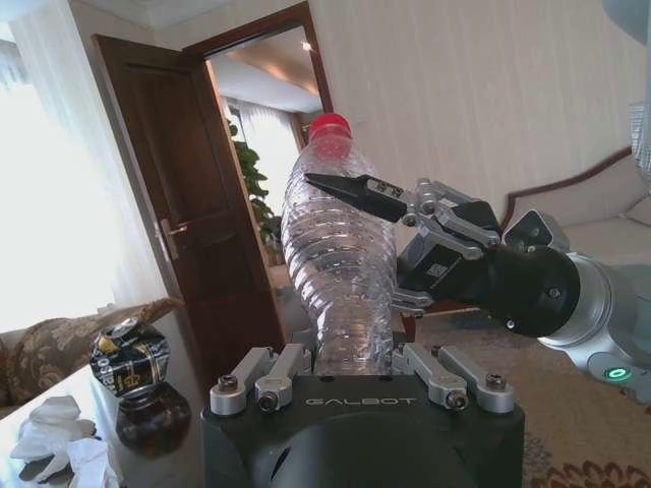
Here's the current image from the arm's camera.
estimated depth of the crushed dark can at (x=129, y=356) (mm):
550
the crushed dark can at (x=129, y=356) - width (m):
0.10
